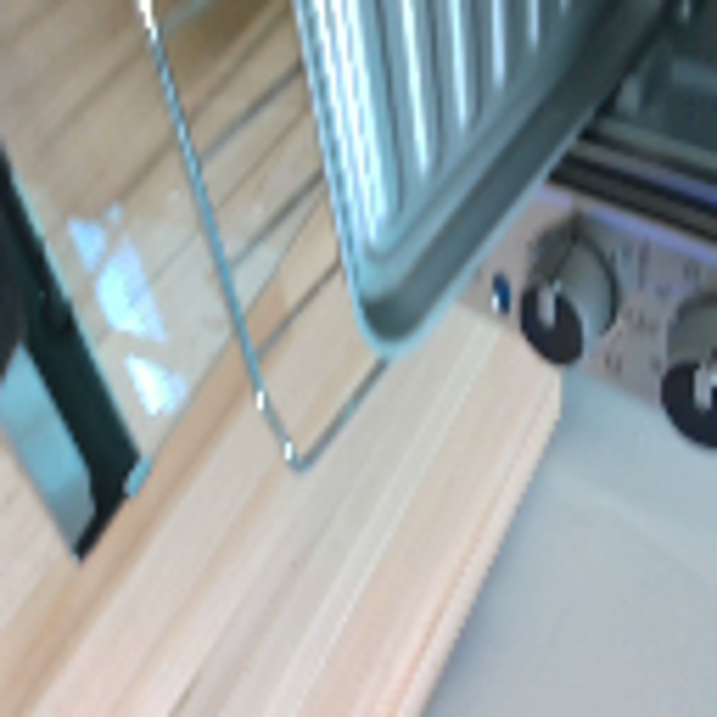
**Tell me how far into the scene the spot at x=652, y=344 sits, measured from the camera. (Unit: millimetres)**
271 mm.

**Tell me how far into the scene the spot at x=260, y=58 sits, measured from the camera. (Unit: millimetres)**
280 mm.

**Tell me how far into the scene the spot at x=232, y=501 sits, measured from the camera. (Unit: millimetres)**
329 mm.

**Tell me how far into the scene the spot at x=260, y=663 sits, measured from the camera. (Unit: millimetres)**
378 mm.

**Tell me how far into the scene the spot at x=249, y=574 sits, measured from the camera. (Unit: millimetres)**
352 mm.

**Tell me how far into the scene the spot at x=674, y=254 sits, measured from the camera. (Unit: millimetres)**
250 mm.

